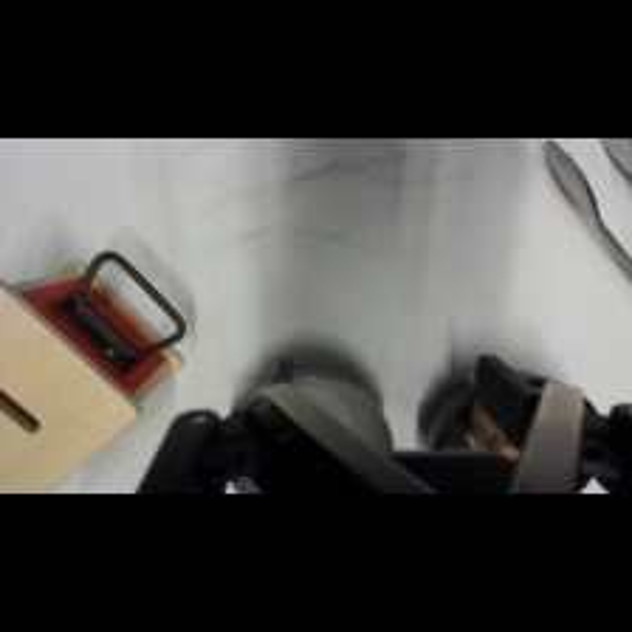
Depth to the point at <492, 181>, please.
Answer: 33.8 cm
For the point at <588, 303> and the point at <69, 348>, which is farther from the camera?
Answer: the point at <588, 303>
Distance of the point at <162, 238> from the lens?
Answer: 34.7 cm
